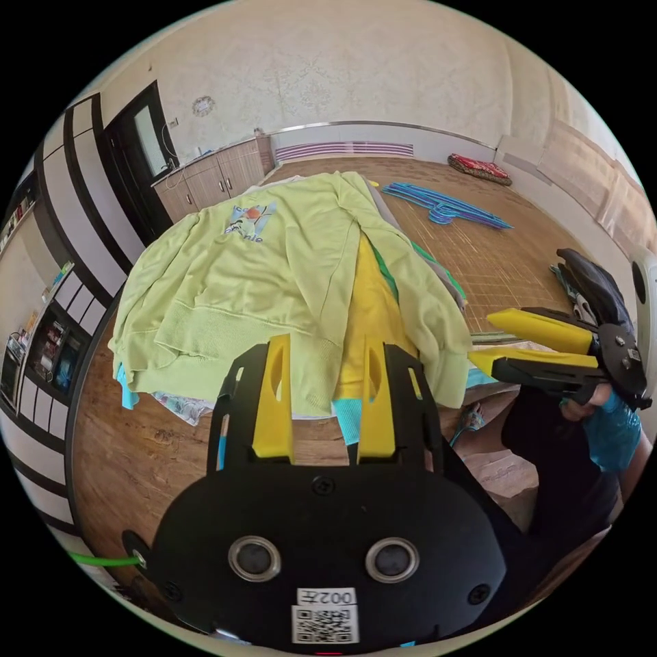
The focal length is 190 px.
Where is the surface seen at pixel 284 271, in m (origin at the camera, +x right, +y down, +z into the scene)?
(-0.073, -0.097, 0.289)

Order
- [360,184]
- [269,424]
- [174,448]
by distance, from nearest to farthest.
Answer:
[269,424] → [360,184] → [174,448]

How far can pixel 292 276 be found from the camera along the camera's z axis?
27.5 centimetres

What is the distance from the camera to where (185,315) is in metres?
0.226

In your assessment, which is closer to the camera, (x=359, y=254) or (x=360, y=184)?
(x=359, y=254)

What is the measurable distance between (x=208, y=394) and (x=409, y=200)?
0.766 meters

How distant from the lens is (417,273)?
24.8cm

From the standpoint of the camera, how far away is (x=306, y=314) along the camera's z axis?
8.75 inches

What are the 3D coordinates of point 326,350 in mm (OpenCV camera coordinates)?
(-5, 16, 187)

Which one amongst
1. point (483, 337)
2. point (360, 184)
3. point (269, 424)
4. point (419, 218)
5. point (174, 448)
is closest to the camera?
point (269, 424)

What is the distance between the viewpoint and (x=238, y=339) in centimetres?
21.9

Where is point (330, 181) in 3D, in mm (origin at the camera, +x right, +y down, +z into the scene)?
(-1, -355, 371)

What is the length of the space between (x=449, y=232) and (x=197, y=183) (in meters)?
1.889

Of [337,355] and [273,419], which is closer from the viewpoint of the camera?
[273,419]

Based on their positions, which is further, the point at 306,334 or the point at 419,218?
the point at 419,218

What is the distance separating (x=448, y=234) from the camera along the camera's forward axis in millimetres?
406

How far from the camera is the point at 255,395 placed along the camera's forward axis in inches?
3.08

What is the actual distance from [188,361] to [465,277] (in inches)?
19.23

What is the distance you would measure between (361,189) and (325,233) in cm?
17.2

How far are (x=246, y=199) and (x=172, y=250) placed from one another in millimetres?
245

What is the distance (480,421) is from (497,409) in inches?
3.51

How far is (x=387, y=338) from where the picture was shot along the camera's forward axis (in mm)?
209

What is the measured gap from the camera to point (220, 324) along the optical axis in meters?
0.226
